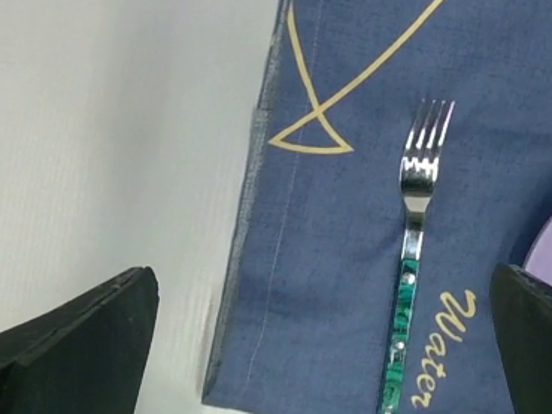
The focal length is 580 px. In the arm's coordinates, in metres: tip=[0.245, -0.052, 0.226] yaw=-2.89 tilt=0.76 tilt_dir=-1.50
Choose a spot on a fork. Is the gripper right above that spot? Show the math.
Fork: pixel (427, 133)
Where the gripper would land: (268, 194)
Error right in the picture ≈ 0.099 m
Error up in the picture ≈ 0.035 m
Picture right, in the arm's axes = (cos(yaw), sin(yaw)) = (cos(-2.89), sin(-2.89)) = (-0.969, -0.249)
Picture up, in the arm's axes = (-sin(yaw), cos(yaw)) = (0.249, -0.969)
Move = error right × picture right + error up × picture up = 0.099 × (-0.969, -0.249) + 0.035 × (0.249, -0.969) = (-0.087, -0.059) m
Goal = tip + move = (0.245, -0.052) + (-0.087, -0.059) = (0.158, -0.111) m
Length of the move = √((-0.087)² + (-0.059)²) = 0.105 m
Lined up (within 0.02 m)? 0.105 ≥ 0.02, so no
